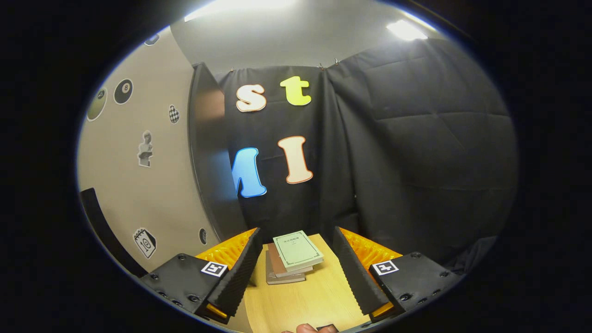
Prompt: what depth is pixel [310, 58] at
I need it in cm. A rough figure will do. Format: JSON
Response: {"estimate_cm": 89}

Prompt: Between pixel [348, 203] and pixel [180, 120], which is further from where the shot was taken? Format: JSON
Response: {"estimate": "pixel [348, 203]"}

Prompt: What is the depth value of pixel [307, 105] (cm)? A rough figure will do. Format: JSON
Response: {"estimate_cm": 88}

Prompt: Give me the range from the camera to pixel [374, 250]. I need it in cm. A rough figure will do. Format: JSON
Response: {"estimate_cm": 9}

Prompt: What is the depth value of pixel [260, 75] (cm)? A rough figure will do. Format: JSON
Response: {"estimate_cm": 78}

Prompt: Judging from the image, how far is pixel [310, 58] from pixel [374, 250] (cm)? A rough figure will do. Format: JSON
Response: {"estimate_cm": 137}

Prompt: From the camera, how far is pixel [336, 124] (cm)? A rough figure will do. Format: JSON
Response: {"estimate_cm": 84}

